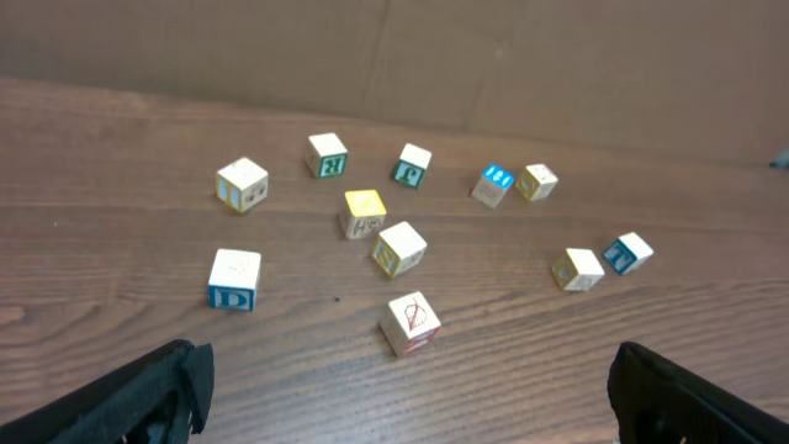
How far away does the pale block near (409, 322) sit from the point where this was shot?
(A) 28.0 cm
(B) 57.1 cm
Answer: (A)
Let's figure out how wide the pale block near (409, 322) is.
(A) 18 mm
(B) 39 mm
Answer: (B)
